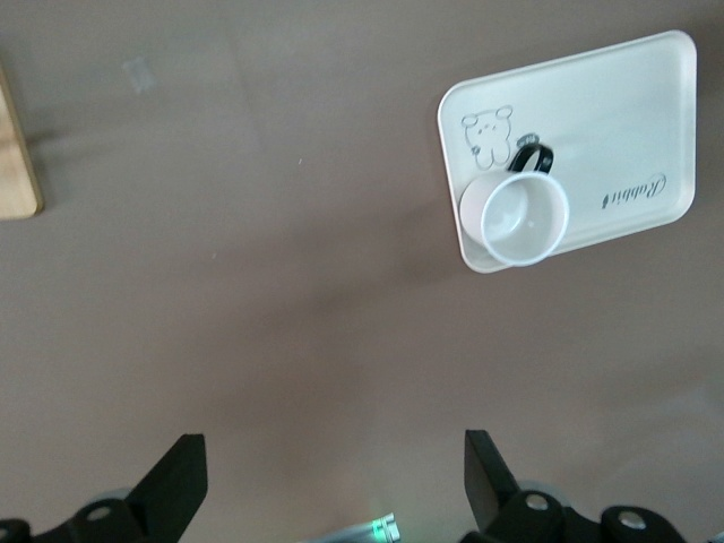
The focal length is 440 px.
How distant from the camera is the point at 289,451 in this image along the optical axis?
1.908 feet

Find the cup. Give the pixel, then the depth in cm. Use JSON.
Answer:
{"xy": [522, 221], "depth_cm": 53.1}

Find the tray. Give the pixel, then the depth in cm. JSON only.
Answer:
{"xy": [618, 118], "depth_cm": 50.8}

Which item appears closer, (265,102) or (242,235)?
(265,102)

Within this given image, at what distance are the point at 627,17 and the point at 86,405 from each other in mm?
766

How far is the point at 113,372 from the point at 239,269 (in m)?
0.20

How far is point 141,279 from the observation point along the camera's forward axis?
491 mm

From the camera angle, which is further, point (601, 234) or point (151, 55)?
point (601, 234)

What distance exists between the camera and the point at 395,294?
0.54 meters

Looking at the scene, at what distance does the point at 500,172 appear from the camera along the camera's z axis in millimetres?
492

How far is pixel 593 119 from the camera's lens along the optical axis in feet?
1.66

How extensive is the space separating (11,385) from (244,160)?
1.248ft

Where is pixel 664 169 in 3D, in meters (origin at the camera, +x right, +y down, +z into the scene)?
(0.368, -0.132, 0.535)

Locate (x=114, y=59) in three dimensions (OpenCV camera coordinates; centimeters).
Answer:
(-24.6, -21.2, 42.5)

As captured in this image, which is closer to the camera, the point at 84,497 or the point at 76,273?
the point at 76,273

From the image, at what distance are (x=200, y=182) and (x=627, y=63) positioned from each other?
49.3 cm

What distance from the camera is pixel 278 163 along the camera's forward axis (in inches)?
18.67

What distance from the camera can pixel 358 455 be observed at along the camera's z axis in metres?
0.60

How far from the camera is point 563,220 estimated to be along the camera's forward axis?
18.39 inches
